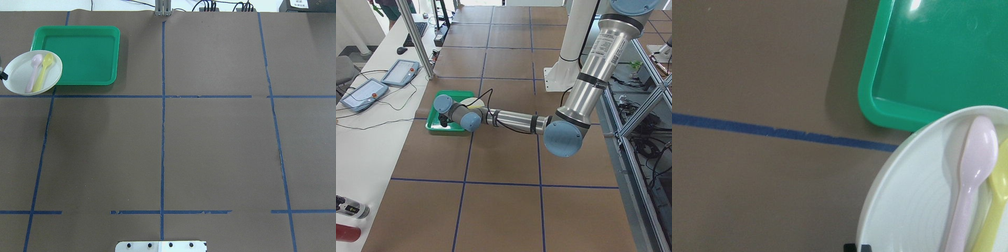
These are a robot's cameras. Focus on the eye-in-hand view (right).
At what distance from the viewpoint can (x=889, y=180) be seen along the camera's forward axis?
0.523 feet

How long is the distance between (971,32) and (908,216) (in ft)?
0.786

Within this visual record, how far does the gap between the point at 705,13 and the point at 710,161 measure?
0.131m

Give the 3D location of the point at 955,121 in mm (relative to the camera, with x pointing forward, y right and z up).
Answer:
(171, 81, 4)

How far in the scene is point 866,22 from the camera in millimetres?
248

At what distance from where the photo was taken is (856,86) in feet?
0.860

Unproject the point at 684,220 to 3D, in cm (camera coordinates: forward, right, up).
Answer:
(23.9, -15.3, -9.2)

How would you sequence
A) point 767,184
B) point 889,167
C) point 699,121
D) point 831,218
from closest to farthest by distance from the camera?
point 889,167 < point 699,121 < point 767,184 < point 831,218

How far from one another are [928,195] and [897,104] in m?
0.132

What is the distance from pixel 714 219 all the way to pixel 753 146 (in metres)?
0.086

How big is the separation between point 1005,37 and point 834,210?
0.306 meters

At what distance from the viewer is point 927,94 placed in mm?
293

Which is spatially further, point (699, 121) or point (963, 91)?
point (963, 91)

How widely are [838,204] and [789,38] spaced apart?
0.636 ft

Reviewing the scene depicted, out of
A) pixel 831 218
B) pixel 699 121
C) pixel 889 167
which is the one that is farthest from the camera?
pixel 831 218

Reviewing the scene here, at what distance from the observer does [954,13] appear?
0.277m

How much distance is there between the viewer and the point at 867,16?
0.246m

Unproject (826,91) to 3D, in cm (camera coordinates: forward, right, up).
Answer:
(25.3, -1.3, 3.7)

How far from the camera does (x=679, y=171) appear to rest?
227 mm

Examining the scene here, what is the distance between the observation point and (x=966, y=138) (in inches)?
6.85

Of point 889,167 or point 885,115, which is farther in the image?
point 885,115

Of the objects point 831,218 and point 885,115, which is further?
point 831,218

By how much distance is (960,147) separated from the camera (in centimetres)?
17.6
